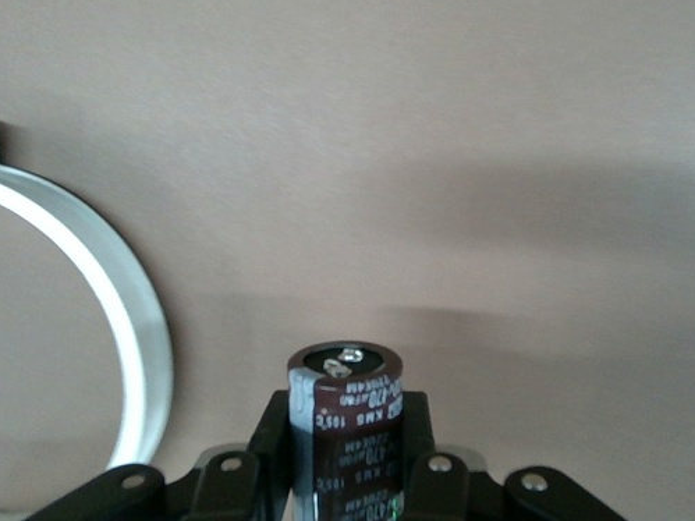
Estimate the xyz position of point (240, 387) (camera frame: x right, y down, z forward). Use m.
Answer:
(-0.044, 0.053, 0.229)

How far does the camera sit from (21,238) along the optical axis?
23.4 cm

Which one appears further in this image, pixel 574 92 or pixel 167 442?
pixel 167 442

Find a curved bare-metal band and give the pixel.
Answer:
(100, 275)

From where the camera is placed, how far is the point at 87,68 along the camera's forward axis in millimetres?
216

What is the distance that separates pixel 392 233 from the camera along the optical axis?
20.7 centimetres

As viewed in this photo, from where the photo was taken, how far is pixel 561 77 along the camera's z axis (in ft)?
0.614

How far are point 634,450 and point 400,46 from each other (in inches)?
7.08

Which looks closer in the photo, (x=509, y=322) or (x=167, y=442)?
(x=509, y=322)

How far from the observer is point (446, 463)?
0.119 meters

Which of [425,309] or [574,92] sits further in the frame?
[425,309]

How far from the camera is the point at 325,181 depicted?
0.208 m

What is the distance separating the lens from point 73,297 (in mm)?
235

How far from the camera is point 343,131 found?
0.668ft

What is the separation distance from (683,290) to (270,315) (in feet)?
0.520

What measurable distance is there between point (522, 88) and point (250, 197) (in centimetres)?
11.1

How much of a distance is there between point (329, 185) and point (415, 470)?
0.120 m

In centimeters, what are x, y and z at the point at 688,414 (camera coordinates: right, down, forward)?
(13.1, 5.9, 20.1)
